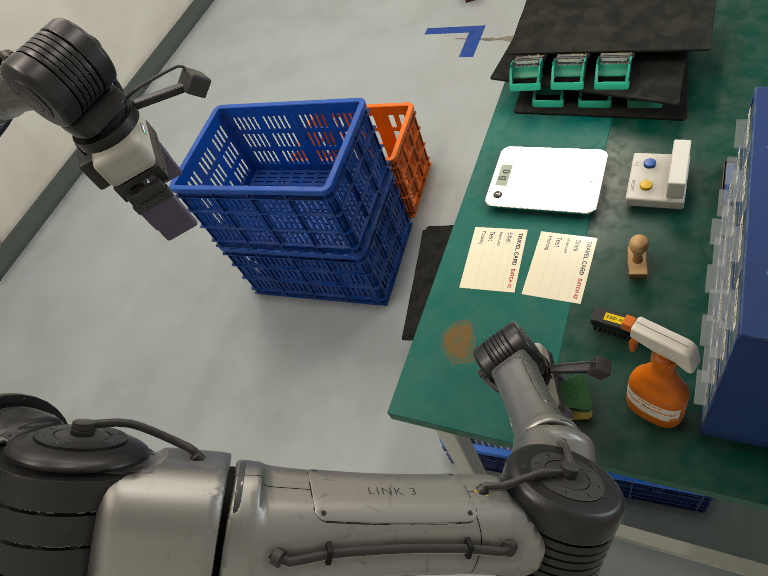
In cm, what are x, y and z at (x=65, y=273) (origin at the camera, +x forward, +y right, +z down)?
(269.6, -144.1, -6.6)

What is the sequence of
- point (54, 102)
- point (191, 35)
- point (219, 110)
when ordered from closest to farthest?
1. point (54, 102)
2. point (219, 110)
3. point (191, 35)

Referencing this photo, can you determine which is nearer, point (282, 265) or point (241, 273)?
point (282, 265)

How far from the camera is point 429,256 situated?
1.915m

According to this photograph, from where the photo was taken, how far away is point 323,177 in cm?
210.4

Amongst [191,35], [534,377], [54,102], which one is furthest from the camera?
[191,35]

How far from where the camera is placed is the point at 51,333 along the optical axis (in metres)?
2.501

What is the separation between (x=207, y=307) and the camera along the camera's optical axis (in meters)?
2.332

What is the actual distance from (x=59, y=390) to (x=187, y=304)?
583mm

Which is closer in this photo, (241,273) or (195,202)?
(195,202)

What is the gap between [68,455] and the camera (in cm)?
37.9

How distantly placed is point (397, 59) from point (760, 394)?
8.286 feet

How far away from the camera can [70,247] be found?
9.160ft

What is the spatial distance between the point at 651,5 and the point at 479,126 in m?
1.201

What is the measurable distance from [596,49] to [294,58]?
7.301ft

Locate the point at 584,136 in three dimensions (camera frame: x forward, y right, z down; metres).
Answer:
(1.265, 0.426, -0.322)

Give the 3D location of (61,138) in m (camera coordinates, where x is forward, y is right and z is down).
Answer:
(2.996, -1.622, -0.752)

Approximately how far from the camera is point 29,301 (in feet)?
8.718

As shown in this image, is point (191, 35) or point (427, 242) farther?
point (191, 35)

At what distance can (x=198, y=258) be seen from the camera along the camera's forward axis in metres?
2.503

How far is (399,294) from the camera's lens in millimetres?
2107

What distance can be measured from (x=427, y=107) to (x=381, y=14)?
863 mm

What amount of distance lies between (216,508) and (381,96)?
259.8cm
